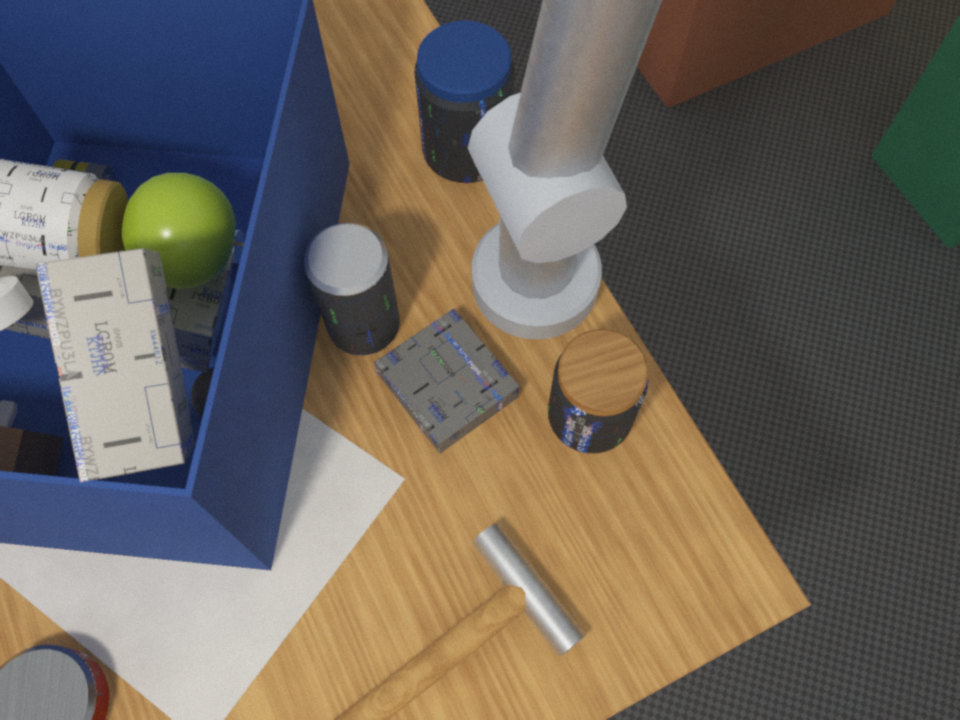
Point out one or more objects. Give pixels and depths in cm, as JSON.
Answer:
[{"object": "hammer", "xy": [476, 629], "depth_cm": 69.2}, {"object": "can", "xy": [353, 287], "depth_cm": 70.4}]

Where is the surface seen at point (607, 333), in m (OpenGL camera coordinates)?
(0.099, 0.021, -0.709)

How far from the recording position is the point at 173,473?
766 mm

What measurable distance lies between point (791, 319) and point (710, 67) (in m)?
0.50

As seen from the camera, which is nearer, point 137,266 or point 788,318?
point 137,266

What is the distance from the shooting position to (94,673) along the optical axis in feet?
2.23

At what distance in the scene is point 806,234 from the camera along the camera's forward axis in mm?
1618

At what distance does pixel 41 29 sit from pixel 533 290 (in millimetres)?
466

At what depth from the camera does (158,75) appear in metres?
0.80

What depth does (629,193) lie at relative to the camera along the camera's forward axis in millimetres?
1656

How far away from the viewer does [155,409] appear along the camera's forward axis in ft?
1.78

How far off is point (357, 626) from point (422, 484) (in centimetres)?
12.5

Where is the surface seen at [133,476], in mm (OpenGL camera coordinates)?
(-291, -98, -765)

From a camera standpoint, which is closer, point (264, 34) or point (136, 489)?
point (136, 489)

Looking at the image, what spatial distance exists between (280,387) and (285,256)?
102 millimetres

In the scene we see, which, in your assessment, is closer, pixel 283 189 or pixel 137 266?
pixel 137 266

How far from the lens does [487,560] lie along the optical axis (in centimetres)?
72.2

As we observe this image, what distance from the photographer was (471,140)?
2.267 ft
